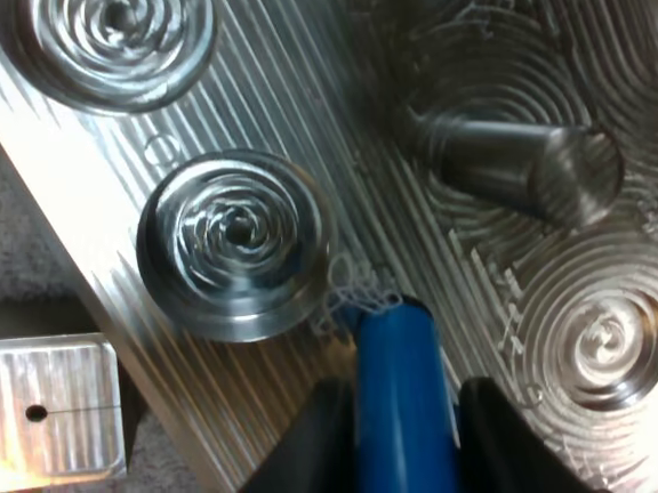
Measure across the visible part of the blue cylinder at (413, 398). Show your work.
Real size: about 1.5 cm
Edge pixels: (357, 398), (448, 398)
Size in the image = 448 - 357 = 91 px
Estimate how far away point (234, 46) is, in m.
0.14
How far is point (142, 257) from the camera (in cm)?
14.1
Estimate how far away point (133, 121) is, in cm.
13.5
